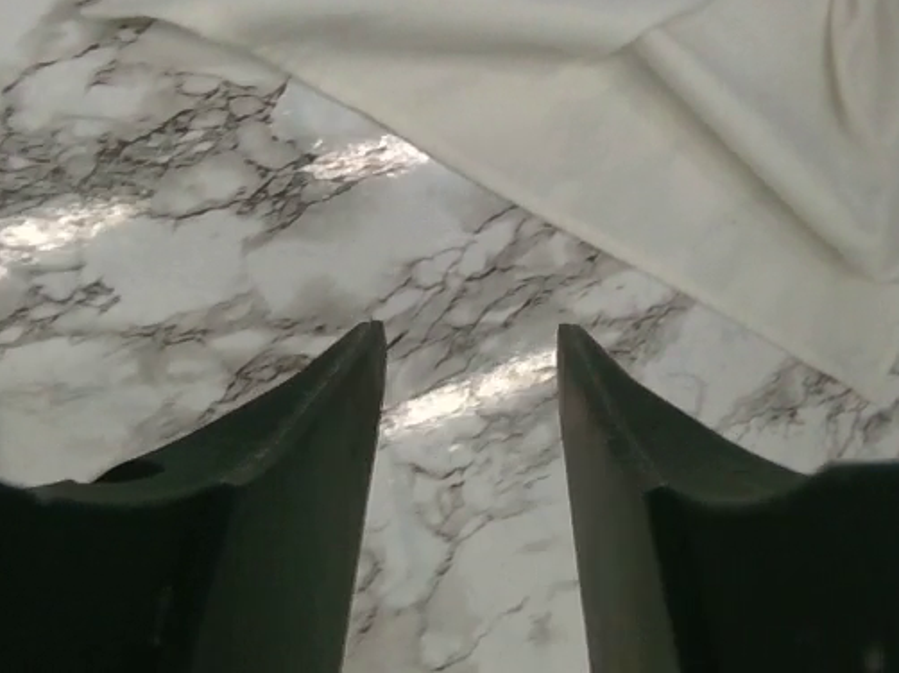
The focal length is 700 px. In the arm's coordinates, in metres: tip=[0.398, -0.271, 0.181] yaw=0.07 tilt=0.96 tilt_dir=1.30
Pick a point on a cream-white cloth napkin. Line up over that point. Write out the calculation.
Cream-white cloth napkin: pixel (650, 24)
Spot straight below the gripper: (324, 300)
Gap right in the image ≈ 0.163 m
Gap up in the image ≈ 0.136 m
Image right, in the arm's axes = (cos(yaw), sin(yaw)) = (cos(0.07), sin(0.07)) = (0.998, 0.070)
Image up, in the arm's axes = (-sin(yaw), cos(yaw)) = (-0.070, 0.998)
Move = gap right * image right + gap up * image up = 0.163 * (0.998, 0.070) + 0.136 * (-0.070, 0.998) = (0.153, 0.147) m
New position = tip + move = (0.398, -0.271) + (0.153, 0.147) = (0.551, -0.124) m
Length of the move = sqrt(0.153^2 + 0.147^2) = 0.212 m
Already lined up (within 0.02 m)? 0.212 >= 0.02, so no
